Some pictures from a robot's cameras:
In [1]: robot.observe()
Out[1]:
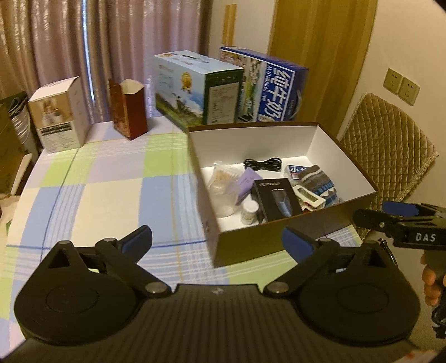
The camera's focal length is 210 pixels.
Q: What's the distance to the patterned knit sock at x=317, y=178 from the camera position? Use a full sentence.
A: The depth of the patterned knit sock at x=317, y=178 is 42.3 cm.
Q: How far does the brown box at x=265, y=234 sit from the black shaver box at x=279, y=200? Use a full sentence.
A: A string stretched from the black shaver box at x=279, y=200 to the brown box at x=265, y=234 would measure 12.2 cm.
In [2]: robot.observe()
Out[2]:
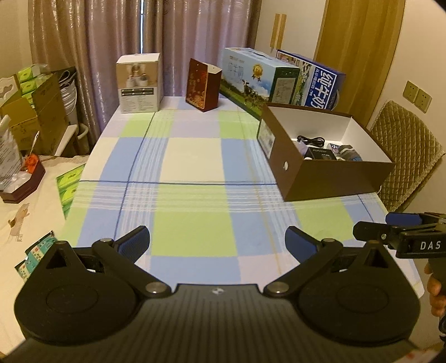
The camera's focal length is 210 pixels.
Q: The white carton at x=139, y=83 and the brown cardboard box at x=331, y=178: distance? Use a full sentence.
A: The 3D distance between the white carton at x=139, y=83 and the brown cardboard box at x=331, y=178 comes to 60.4 cm.
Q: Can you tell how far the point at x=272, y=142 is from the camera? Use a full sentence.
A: The camera sees the point at x=272, y=142 at a depth of 49.5 cm.
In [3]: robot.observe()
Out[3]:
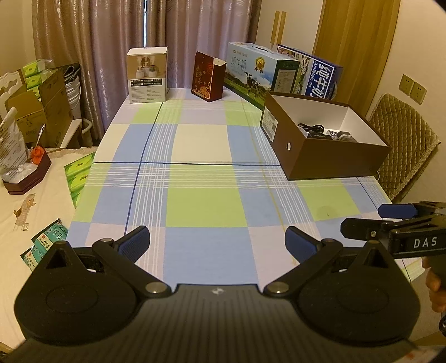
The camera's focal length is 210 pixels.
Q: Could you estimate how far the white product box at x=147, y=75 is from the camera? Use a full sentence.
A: The image puts the white product box at x=147, y=75 at a depth of 60.0 cm.
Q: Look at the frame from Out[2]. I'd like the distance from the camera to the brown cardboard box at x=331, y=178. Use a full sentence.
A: The z-distance from the camera to the brown cardboard box at x=331, y=178 is 41.2 cm.
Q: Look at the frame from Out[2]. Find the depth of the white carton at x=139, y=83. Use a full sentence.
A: The depth of the white carton at x=139, y=83 is 57.3 cm.
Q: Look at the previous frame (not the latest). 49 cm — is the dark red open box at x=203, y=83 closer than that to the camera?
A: no
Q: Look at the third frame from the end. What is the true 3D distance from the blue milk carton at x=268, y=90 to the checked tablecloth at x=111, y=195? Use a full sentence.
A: distance from the blue milk carton at x=268, y=90 to the checked tablecloth at x=111, y=195 is roughly 49.5 cm
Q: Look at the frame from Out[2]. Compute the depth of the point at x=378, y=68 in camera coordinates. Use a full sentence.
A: The camera depth at the point at x=378, y=68 is 71.3 cm.
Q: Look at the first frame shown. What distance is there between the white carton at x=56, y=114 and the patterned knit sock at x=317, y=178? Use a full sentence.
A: The real-world distance between the white carton at x=56, y=114 and the patterned knit sock at x=317, y=178 is approximately 67.5 cm.
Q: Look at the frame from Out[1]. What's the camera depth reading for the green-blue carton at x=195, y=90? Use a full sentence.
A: In camera coordinates, the green-blue carton at x=195, y=90 has a depth of 46.6 cm.
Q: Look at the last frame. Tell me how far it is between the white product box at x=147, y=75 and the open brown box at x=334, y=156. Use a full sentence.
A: From the white product box at x=147, y=75 to the open brown box at x=334, y=156 it is 61.0 cm.
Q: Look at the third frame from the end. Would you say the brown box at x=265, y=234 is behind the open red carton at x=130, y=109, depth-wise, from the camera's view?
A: no
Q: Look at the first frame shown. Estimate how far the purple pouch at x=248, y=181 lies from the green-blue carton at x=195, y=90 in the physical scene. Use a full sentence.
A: Measured in 3D, the distance from the green-blue carton at x=195, y=90 to the purple pouch at x=248, y=181 is 25.1 cm.
